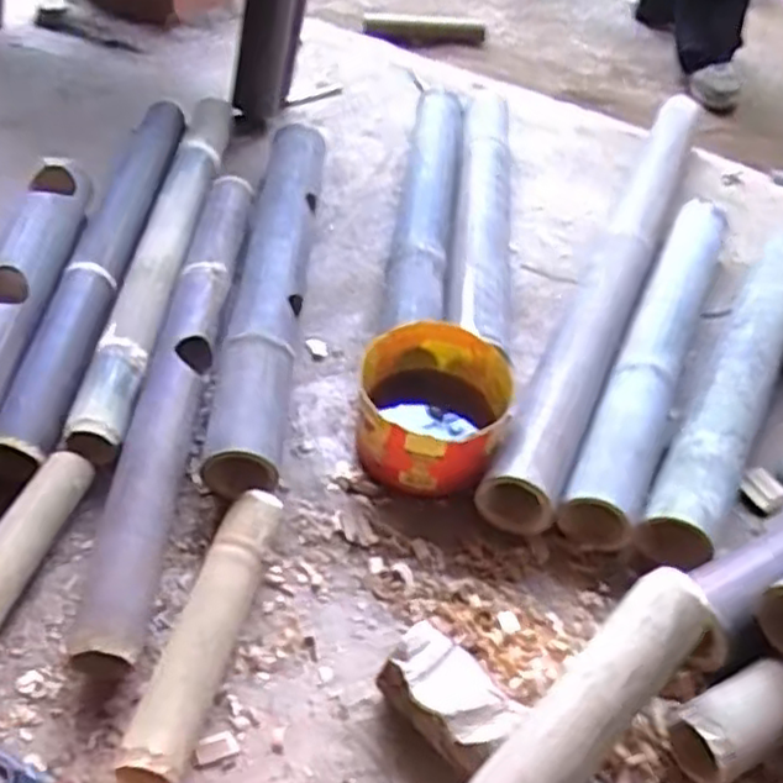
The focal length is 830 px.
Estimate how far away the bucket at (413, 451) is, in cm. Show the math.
Opposite edges: (434, 320), (434, 496)
Real size ≈ 17.8 cm
Apparent size = 496 − 320 = 176 px
Distance from the camera = focal length × real size / apparent size = 830 × 17.8 / 176 = 83.9 cm
